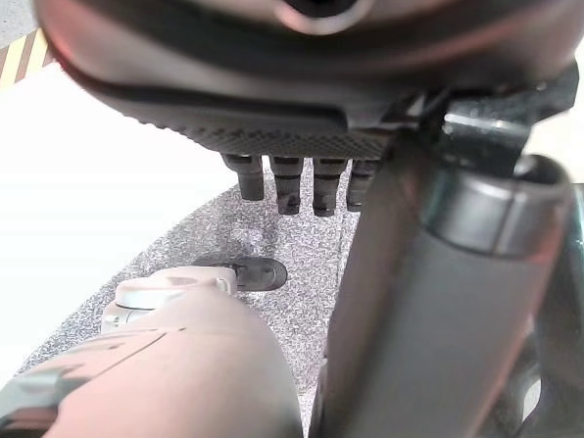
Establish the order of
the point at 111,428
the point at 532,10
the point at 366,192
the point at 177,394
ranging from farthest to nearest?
the point at 177,394 → the point at 111,428 → the point at 366,192 → the point at 532,10

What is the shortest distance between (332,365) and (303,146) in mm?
59

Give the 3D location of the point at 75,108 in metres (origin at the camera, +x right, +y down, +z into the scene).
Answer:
(-0.414, -0.211, 0.597)

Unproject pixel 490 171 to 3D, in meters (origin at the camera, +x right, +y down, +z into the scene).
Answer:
(0.032, -0.008, 0.048)

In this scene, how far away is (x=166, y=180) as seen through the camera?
609mm

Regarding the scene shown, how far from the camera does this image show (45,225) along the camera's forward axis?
22.54 inches

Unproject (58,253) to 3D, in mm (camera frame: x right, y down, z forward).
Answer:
(-437, 65, 571)

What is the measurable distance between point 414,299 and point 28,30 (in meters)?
0.83

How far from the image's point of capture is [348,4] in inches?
1.84

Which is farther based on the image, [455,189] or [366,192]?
[366,192]

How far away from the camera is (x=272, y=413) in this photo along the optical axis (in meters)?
0.14

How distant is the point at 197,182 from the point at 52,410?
21.10 inches

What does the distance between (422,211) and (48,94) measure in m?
0.76

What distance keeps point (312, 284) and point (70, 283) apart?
463mm

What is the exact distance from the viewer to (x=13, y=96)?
1.918 ft

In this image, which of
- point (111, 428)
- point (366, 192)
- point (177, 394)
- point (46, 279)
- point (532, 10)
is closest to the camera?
point (532, 10)

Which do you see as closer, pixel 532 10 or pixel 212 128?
pixel 532 10

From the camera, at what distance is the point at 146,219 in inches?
23.53

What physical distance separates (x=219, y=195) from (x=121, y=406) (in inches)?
20.88

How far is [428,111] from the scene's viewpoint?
56mm

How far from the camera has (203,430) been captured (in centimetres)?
10.9

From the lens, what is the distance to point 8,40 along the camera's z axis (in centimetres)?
58.3
